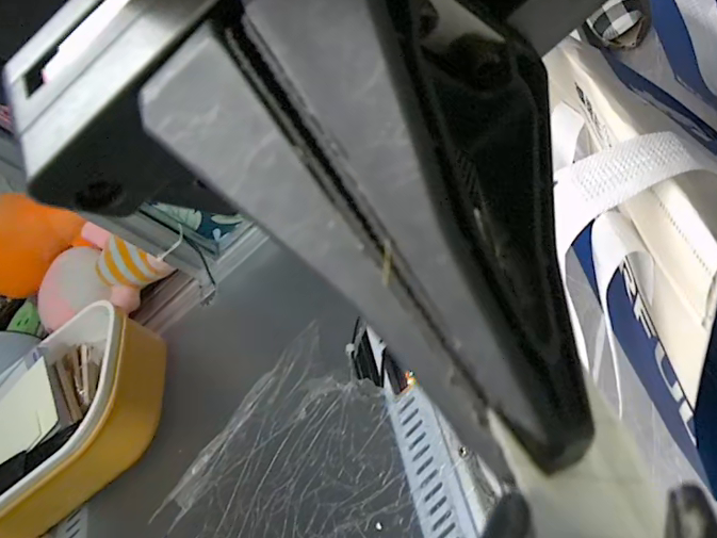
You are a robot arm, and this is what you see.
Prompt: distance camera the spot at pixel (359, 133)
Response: 102 millimetres

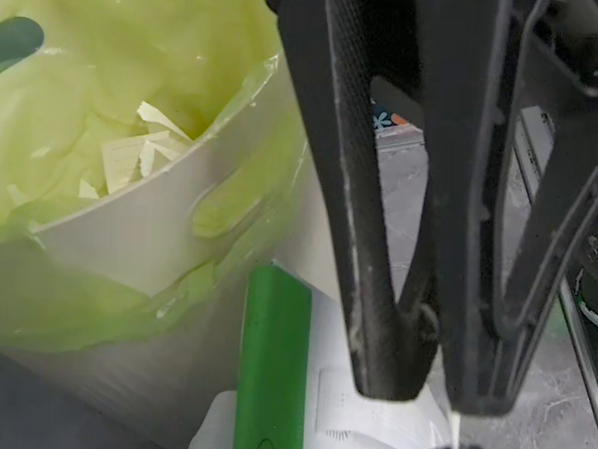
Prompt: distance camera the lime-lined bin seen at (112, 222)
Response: 273 millimetres

